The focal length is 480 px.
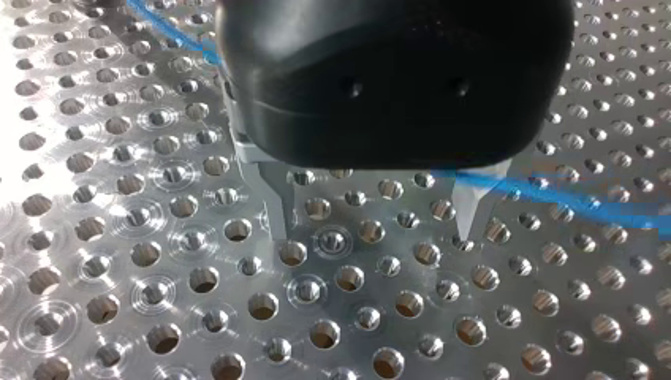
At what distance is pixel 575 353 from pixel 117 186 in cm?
15.7

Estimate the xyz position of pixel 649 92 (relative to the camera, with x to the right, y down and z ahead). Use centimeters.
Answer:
(14.5, -5.3, 22.6)

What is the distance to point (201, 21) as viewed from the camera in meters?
0.223

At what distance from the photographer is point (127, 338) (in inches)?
5.33

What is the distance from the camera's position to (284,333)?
0.463 feet

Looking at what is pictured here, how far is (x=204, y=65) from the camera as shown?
204 millimetres

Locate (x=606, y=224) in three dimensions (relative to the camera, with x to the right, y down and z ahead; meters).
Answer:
(0.098, 0.007, 0.178)

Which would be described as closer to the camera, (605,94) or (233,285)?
(233,285)

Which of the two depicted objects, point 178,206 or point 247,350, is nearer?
point 247,350

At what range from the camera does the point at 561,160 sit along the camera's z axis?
0.194 metres

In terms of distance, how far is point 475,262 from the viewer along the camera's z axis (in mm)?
163

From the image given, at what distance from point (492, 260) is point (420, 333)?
0.126 ft

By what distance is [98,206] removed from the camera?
0.520 ft

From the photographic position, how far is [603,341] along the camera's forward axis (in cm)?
15.1

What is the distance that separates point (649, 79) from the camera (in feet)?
0.760

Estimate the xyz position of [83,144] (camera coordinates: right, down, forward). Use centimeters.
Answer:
(-9.2, -2.1, 17.3)

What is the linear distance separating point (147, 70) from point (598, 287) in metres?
0.189

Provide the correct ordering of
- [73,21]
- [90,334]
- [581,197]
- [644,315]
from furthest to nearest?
1. [73,21]
2. [581,197]
3. [644,315]
4. [90,334]

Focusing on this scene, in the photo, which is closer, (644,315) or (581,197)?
(644,315)

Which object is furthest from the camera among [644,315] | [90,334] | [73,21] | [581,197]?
[73,21]

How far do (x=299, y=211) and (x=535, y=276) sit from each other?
3.25 inches

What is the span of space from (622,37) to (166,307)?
25.4cm

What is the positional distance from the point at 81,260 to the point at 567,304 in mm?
154
